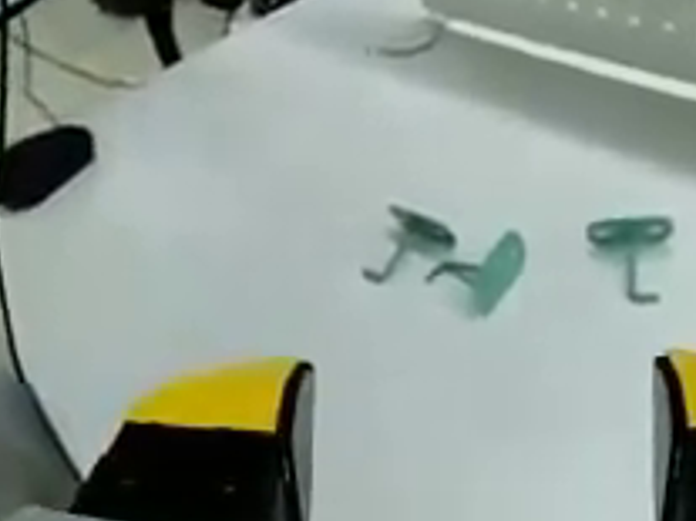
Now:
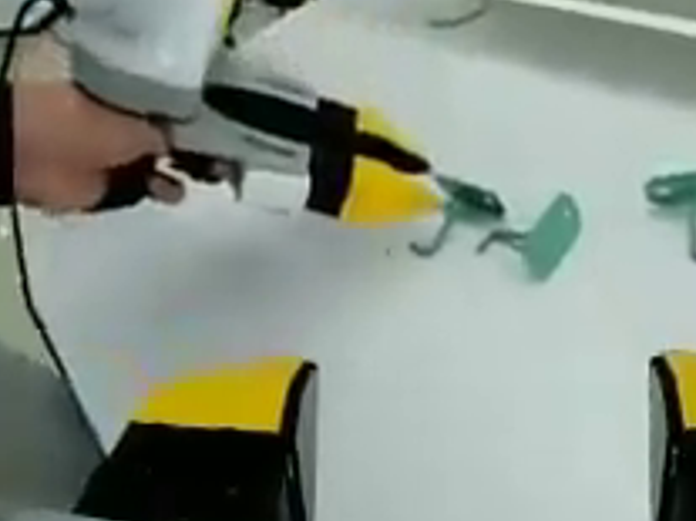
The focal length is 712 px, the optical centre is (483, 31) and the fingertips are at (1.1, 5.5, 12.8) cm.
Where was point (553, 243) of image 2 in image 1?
[499, 277]
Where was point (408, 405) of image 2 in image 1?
[366, 423]
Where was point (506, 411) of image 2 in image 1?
[458, 433]
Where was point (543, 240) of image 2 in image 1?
[490, 273]
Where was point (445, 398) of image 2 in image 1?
[401, 418]
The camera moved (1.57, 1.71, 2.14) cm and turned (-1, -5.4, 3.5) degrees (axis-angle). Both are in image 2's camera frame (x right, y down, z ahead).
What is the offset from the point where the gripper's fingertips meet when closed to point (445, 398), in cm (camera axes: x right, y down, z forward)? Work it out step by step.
Match in image 1: (401, 418)
Lens distortion: too large to triangulate
Depth ≈ 26.1 cm
Right of the camera ≈ -1.5 cm
Down from the camera ≈ 14.9 cm
From the fingertips = (right, down, depth) − fingertips = (-1.5, 14.9, 26.1) − (1.1, 5.5, 12.8) = (-2.6, 9.4, 13.3) cm
Would the fingertips close on that exact spot? no
